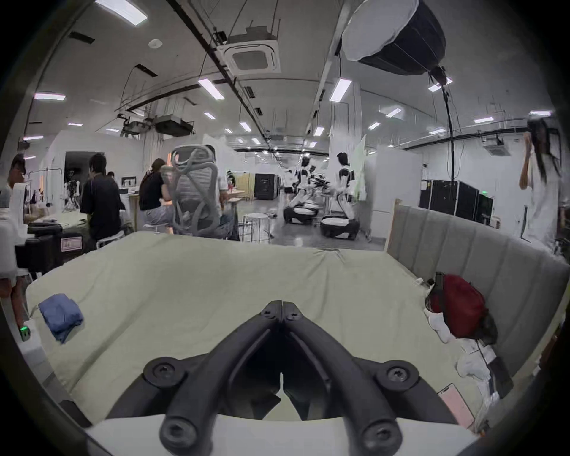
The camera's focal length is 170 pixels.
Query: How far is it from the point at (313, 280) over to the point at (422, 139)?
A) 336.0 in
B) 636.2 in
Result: A) 336.0 in
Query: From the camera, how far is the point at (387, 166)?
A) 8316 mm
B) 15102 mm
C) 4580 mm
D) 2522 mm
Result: D) 2522 mm
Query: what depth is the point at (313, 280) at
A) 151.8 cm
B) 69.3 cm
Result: B) 69.3 cm
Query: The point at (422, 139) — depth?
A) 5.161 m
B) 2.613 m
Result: A) 5.161 m
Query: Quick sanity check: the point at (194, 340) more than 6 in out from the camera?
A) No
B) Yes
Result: B) Yes
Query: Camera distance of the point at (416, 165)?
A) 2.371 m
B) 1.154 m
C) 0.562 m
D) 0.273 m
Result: A) 2.371 m
